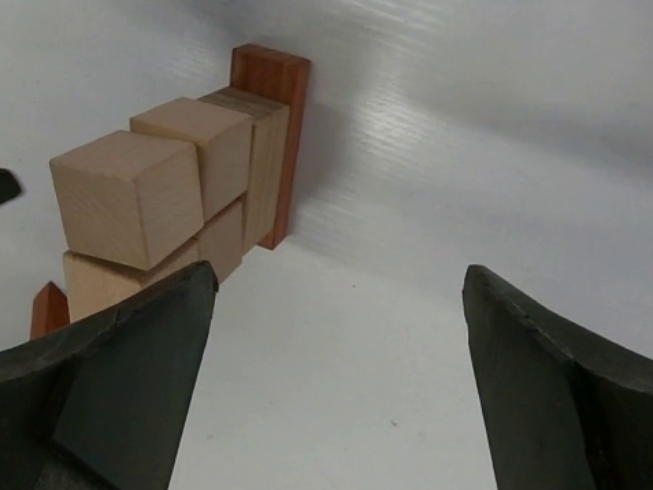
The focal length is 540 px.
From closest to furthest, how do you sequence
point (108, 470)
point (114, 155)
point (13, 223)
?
point (108, 470) < point (114, 155) < point (13, 223)

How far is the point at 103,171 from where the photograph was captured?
0.149 meters

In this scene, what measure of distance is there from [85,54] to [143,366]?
211mm

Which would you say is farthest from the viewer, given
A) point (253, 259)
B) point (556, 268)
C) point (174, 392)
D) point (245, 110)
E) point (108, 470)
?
point (253, 259)

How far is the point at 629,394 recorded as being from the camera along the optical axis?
6.1cm

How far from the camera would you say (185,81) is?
0.247 meters

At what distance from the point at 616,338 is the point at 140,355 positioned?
0.202 metres

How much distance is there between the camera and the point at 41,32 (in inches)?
10.43

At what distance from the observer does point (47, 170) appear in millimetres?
310

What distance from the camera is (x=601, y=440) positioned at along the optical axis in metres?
0.065

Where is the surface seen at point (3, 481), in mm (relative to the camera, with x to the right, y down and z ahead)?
(-38, 28, 68)

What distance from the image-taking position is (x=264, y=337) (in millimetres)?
307

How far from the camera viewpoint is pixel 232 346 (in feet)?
1.053

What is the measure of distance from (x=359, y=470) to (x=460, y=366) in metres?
0.110

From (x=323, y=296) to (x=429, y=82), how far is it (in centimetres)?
12.2

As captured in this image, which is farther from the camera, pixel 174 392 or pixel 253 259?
pixel 253 259

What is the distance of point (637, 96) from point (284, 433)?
0.881 ft

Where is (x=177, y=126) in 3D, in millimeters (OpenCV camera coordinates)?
(-48, -38, 174)

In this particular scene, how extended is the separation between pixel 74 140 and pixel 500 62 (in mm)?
223

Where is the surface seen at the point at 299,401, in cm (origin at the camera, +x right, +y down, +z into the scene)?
(-1.6, 9.1, 32.2)

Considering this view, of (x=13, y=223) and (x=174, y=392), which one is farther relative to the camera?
(x=13, y=223)

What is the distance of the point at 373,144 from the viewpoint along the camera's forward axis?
0.227m
